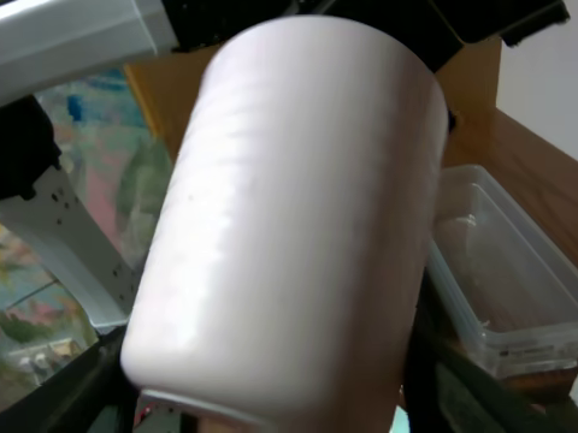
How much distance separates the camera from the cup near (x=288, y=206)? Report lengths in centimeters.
7.2

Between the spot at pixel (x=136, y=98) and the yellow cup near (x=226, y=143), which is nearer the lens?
not in frame

